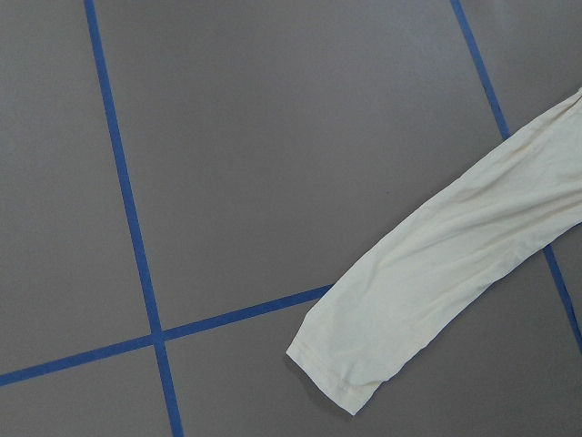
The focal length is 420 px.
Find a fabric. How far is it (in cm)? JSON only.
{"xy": [514, 202], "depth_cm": 43.6}
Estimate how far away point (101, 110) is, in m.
0.44
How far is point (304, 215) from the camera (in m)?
0.43
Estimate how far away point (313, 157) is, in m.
0.44
